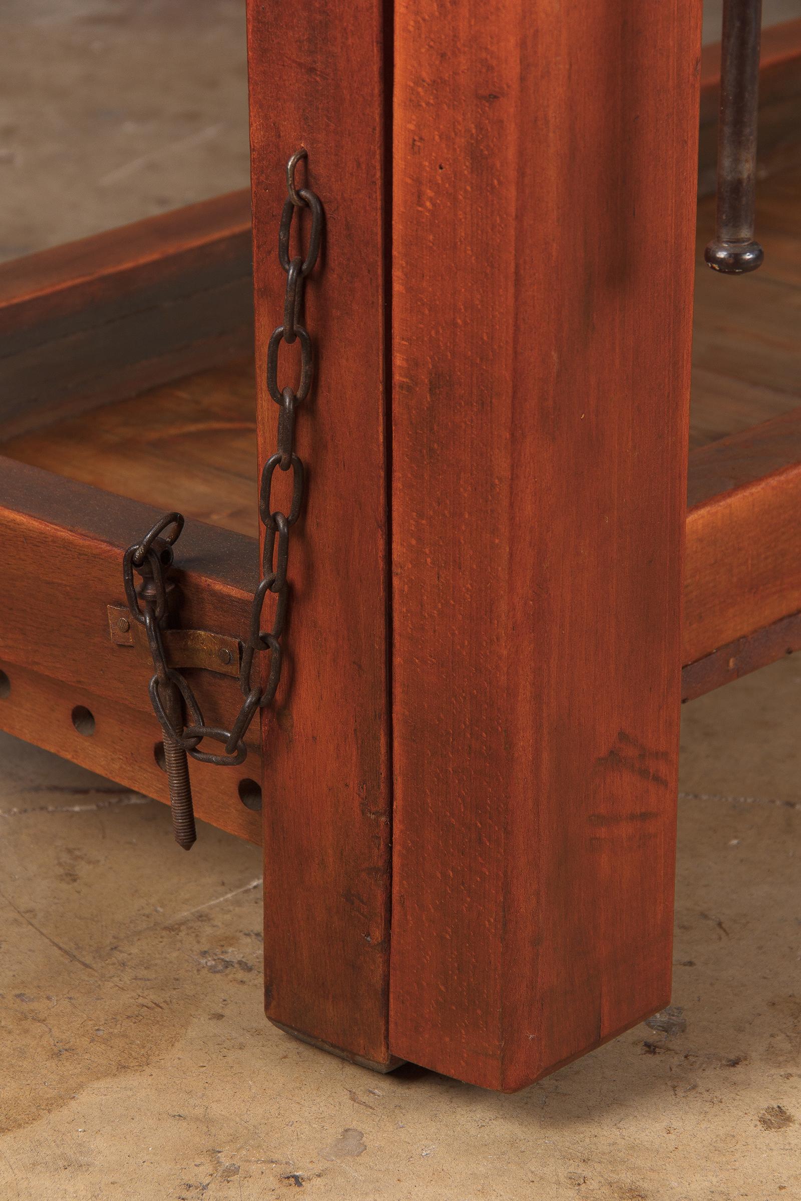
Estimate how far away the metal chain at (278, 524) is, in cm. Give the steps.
Edges: (301, 148), (220, 765)
Actual span ≈ 31.3 cm
Apparent span = √((301 − 220)² + (765 − 148)²) = 622 px
Focal length ≈ 4330 px
Distance from the camera = focal length × actual span / apparent span = 4330 × 31.3 / 622 = 217.9 cm
